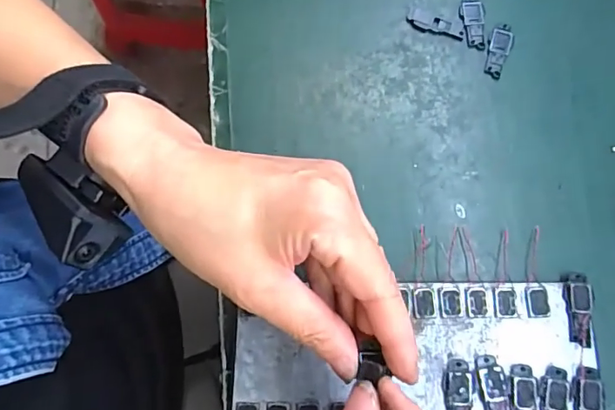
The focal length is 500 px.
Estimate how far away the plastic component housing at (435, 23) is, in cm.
34.3
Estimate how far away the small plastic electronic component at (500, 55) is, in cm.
34.0
